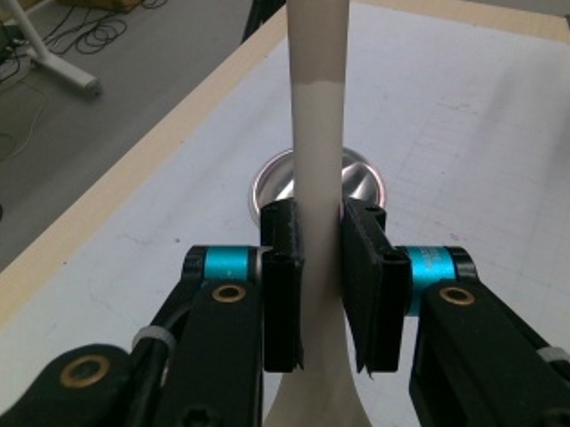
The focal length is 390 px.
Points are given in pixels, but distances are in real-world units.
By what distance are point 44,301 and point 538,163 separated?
1.775 ft

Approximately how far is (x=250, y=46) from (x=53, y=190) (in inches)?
41.86

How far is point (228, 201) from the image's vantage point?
1.449 ft

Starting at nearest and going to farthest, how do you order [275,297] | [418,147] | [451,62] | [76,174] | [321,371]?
[275,297]
[321,371]
[418,147]
[451,62]
[76,174]

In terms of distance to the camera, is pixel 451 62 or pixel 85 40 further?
pixel 85 40

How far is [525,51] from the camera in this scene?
0.547 m

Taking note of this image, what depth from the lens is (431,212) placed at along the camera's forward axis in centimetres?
40.9

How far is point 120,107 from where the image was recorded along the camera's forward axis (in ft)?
5.208

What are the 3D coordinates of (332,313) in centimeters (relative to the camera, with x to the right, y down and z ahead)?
(1.3, 2.9, 11.2)

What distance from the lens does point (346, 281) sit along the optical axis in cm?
9.9

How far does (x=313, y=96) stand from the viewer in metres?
0.094

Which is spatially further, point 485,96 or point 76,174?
point 76,174

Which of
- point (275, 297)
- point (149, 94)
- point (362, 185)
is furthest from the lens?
point (149, 94)

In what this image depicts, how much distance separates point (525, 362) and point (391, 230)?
354 millimetres

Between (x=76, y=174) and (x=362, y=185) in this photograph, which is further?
(x=76, y=174)

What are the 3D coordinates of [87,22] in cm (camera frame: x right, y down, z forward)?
(-102.3, -99.1, 201.1)

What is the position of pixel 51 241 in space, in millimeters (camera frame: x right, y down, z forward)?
(-270, 32, 449)

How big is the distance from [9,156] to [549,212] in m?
1.716

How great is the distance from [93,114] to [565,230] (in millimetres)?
1639

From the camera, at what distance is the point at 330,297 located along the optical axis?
0.110 m

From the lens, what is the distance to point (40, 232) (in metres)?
1.261

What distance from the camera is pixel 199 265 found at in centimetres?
8.1

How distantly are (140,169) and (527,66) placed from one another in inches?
21.01
